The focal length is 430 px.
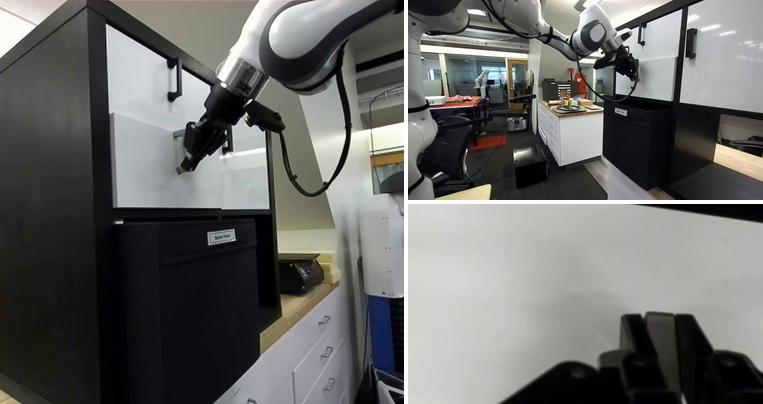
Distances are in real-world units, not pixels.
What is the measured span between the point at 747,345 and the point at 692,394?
8.3 centimetres

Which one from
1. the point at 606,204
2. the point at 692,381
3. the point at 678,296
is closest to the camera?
the point at 692,381

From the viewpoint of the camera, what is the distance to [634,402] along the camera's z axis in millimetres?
101

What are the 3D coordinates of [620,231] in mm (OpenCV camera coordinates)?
(19, -40, 237)

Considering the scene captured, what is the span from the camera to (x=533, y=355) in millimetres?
201

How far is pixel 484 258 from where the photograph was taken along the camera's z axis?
221 mm

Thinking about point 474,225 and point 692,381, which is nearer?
point 692,381

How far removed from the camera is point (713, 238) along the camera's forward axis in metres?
0.241

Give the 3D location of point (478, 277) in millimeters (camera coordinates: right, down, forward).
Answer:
(-54, -13, 216)

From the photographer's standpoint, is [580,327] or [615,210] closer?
[580,327]

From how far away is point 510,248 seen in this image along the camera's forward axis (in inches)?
8.87

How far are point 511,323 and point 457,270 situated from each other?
0.131ft

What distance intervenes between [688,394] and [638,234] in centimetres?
11.3

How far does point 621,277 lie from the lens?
224mm

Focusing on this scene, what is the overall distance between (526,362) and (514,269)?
0.050m

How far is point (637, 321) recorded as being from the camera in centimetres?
16.1

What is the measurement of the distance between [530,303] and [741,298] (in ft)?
0.357

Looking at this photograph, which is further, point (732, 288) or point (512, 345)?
point (732, 288)

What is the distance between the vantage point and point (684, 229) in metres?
0.242

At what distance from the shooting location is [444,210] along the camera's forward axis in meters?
0.231

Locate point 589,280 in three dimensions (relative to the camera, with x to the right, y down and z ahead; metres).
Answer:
(0.002, -0.012, 0.222)

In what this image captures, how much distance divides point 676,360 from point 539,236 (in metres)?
0.105

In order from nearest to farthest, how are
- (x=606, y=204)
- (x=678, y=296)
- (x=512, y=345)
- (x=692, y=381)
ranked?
(x=692, y=381), (x=512, y=345), (x=678, y=296), (x=606, y=204)
